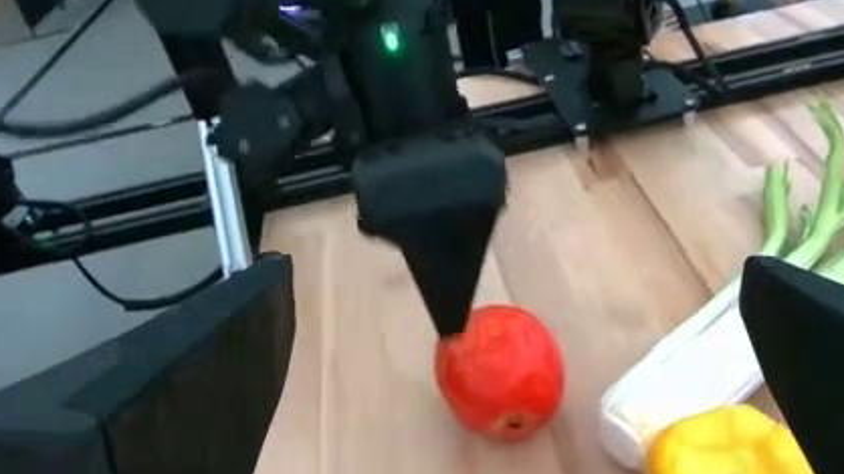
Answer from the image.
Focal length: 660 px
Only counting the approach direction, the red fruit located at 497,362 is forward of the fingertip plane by 197 millimetres.
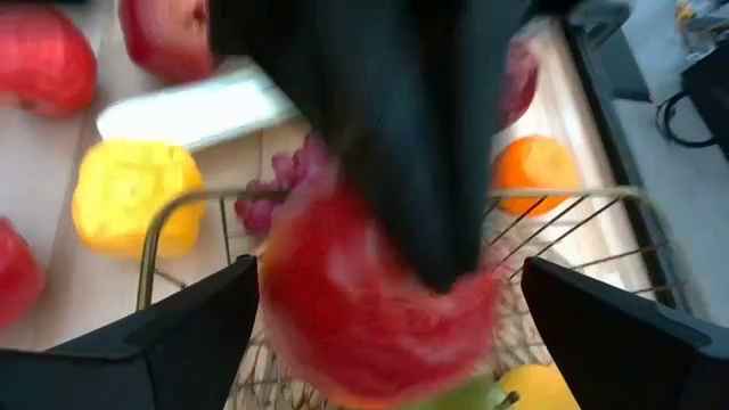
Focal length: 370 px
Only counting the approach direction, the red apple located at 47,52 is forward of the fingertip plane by 163 millimetres.
